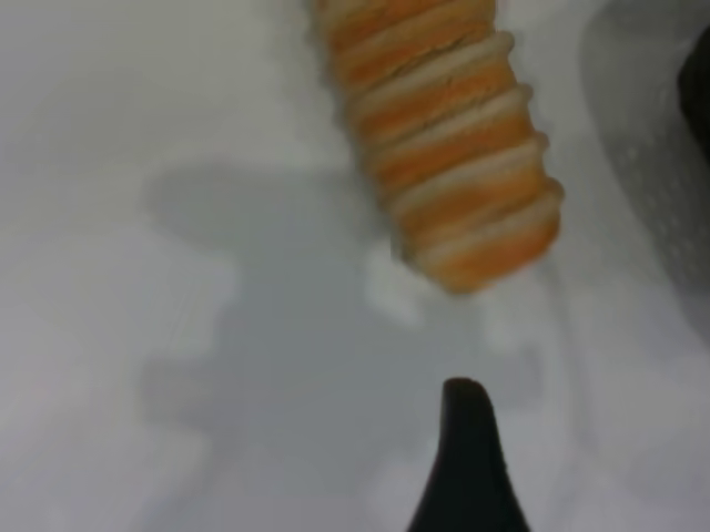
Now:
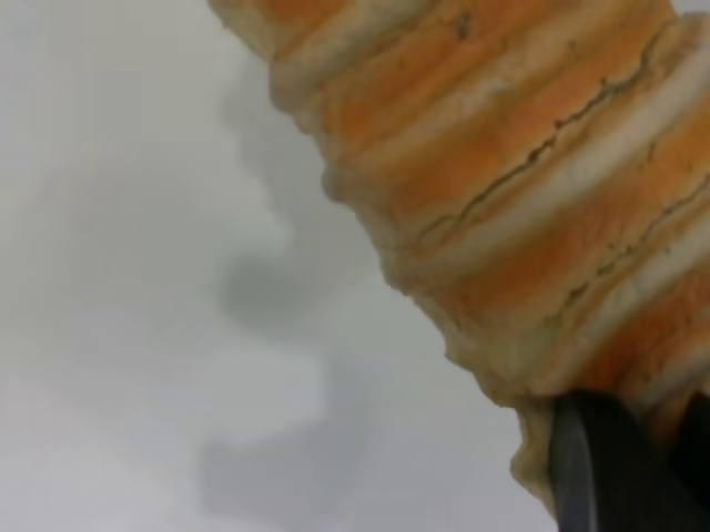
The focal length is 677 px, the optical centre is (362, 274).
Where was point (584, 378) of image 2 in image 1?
moved
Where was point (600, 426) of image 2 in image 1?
on the gripper
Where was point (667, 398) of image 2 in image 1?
moved
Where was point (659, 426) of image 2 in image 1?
on the gripper
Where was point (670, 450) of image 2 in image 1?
on the gripper
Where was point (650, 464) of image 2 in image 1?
on the gripper
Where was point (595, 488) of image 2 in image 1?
on the gripper
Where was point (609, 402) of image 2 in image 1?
on the gripper
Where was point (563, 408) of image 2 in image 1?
on the gripper
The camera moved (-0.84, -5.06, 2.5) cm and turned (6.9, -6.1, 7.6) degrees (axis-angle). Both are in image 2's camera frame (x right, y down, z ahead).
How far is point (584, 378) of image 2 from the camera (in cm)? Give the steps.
Same point in image 1: it moved, so can't triangulate
Depth by eye ≈ 11.6 cm
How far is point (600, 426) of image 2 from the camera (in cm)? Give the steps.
Same point in image 1: it moves with the camera, so can't triangulate
Depth by eye ≈ 10.6 cm
